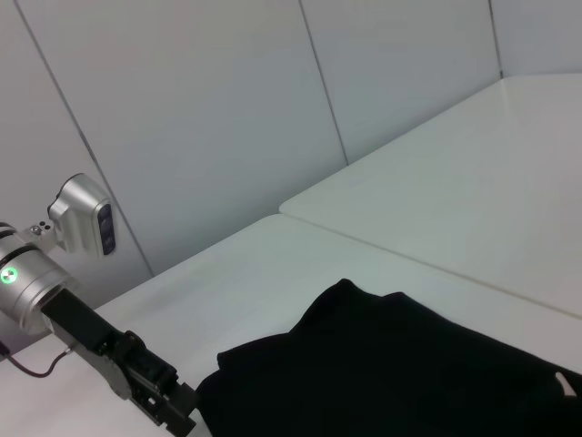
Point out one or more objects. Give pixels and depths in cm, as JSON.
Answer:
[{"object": "shirt", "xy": [382, 365], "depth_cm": 48.1}]

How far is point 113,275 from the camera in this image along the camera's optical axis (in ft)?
2.88

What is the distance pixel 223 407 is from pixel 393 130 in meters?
0.69

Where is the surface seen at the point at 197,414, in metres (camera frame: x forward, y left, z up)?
(0.510, 0.091, -0.178)

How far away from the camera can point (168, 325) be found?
2.228 feet

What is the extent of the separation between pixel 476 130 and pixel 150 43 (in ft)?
1.77

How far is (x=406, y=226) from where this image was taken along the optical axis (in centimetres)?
70.6

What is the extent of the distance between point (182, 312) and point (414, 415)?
1.196ft

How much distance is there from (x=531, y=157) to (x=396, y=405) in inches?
18.72

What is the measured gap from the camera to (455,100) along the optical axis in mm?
1097

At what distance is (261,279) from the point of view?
710mm

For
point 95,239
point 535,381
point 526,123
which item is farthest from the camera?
point 526,123

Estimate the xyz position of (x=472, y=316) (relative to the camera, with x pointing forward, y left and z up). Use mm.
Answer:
(507, -161, -88)

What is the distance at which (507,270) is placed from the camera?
0.55 meters

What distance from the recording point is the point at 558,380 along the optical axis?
409 mm

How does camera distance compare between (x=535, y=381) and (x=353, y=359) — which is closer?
(x=535, y=381)

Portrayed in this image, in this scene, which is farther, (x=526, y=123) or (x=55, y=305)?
(x=526, y=123)

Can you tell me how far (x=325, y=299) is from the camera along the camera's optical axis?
0.60m
